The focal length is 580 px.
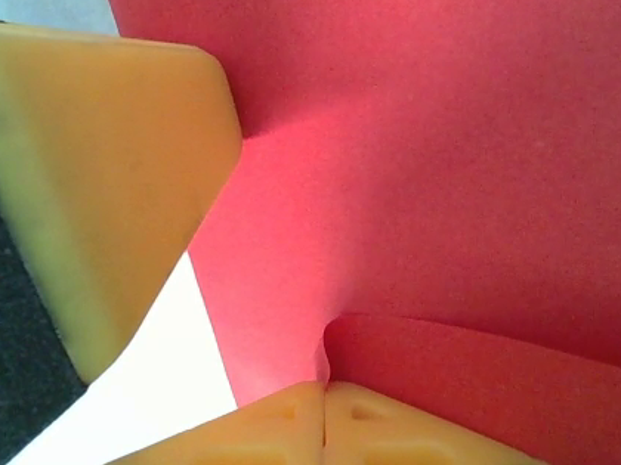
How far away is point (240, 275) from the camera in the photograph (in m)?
0.111

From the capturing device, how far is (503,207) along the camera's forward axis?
7.1 cm

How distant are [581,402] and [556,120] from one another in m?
0.031

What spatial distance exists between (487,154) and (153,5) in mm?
56

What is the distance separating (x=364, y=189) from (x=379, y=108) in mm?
13

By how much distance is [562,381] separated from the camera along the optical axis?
0.066 m

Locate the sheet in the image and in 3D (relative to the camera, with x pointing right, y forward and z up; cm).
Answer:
[487, 81], at (2.1, 6.6, 1.8)

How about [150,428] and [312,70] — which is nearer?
[312,70]

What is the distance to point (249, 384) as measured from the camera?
0.413ft

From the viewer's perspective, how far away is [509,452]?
6.9 cm

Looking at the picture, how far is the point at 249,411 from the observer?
81 millimetres

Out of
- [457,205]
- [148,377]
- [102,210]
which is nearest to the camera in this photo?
[102,210]

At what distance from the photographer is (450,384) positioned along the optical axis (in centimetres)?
7.7

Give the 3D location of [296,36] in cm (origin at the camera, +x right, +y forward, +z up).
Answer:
(-0.2, 7.8, 2.7)

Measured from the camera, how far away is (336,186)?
0.086 metres

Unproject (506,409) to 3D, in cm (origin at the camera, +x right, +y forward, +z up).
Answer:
(2.4, 7.1, -2.1)

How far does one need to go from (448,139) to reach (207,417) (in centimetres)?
10.0

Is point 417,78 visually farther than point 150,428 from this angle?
No
